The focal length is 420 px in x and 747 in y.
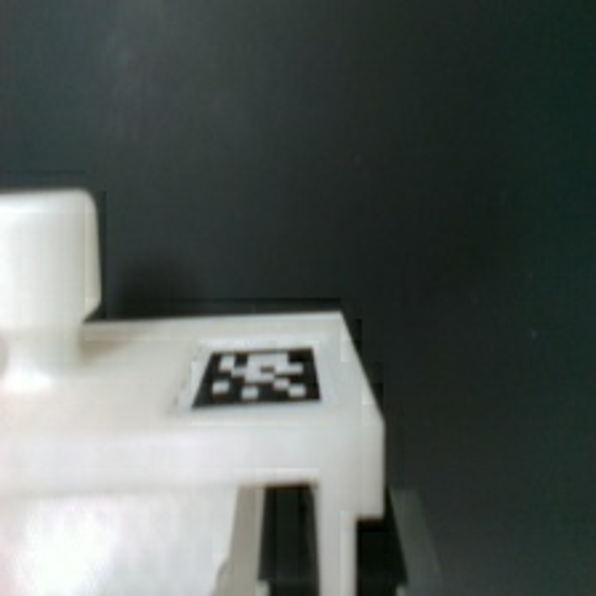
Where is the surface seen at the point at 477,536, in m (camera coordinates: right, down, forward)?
(0.050, 0.039, 0.121)

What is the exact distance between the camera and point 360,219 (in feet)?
0.375

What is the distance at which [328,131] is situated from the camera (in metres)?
0.113

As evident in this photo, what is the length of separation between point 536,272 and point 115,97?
11.7 centimetres

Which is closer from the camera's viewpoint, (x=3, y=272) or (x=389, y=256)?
(x=3, y=272)

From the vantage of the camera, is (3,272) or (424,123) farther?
(424,123)

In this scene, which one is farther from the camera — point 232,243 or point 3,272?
point 232,243

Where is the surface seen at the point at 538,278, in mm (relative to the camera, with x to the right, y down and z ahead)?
(67, -2, 120)

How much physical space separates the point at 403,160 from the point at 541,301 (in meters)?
0.046

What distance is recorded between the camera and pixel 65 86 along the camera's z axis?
0.106 metres

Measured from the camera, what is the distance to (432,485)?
11.9 cm

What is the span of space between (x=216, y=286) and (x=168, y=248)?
0.013 m

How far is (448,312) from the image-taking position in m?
0.118

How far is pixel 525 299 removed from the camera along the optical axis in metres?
0.120

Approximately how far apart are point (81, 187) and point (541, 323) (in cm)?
12.7

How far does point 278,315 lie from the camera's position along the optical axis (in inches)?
4.37

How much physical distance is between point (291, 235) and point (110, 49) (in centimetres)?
5.3

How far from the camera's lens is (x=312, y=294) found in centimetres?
11.4

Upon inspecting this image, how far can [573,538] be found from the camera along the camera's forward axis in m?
0.124

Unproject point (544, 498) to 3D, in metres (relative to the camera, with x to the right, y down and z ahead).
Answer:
(0.070, 0.034, 0.122)
